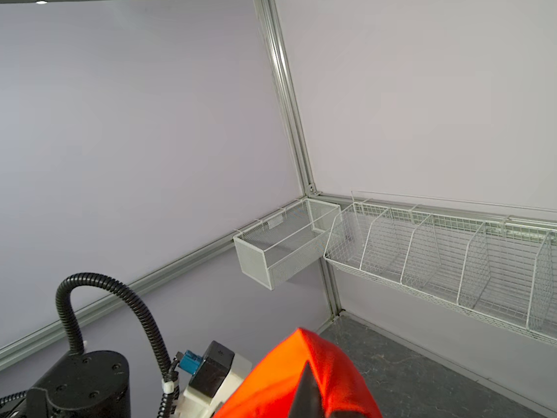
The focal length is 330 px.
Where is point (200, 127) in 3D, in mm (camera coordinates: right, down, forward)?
(-186, -190, 836)

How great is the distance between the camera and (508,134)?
0.527m

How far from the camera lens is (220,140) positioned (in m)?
0.868

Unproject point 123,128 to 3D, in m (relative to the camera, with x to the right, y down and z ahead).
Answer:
(-0.322, -0.163, 0.743)

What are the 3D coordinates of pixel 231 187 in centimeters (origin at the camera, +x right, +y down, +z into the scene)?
(-11.7, -5.6, 89.8)

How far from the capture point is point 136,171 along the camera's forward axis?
765 mm

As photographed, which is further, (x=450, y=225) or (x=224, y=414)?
(x=450, y=225)

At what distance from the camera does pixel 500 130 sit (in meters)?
0.535

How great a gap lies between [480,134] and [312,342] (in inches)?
24.48

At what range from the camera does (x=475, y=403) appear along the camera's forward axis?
27.48 inches

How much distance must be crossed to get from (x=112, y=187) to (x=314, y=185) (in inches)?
20.92

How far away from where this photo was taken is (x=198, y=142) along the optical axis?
83.6 centimetres

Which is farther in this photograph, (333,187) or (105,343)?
(333,187)

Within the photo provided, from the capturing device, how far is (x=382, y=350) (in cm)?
91.0

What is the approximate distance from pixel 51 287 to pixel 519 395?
3.209 ft

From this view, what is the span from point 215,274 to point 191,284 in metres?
0.063

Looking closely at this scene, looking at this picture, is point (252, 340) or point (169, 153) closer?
point (169, 153)

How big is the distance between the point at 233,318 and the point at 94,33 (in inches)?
27.55

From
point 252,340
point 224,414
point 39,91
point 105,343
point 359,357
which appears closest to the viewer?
point 224,414

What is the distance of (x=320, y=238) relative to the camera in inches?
34.33

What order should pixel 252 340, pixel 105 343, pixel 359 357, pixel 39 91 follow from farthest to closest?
pixel 252 340 > pixel 359 357 > pixel 105 343 > pixel 39 91

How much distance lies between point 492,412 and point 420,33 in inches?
29.40

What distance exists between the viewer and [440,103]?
60.8 centimetres
